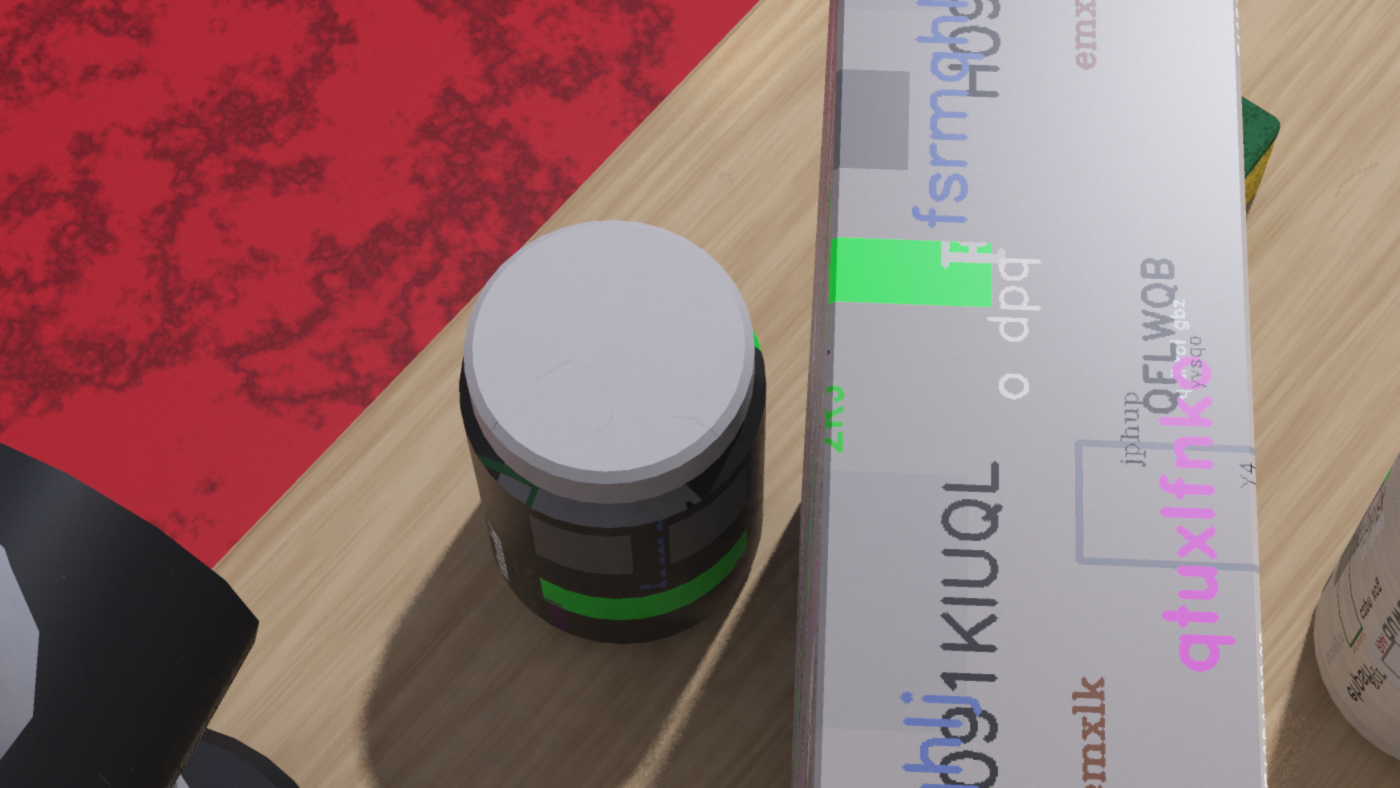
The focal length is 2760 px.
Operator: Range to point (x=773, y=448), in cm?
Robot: 67.8
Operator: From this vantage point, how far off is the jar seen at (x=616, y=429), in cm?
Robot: 57.0
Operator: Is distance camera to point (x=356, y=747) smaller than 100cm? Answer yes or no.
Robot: yes
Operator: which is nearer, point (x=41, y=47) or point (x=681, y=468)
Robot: point (x=681, y=468)
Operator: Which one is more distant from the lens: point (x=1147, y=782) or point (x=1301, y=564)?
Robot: point (x=1301, y=564)
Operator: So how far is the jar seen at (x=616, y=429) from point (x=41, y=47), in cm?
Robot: 93.7
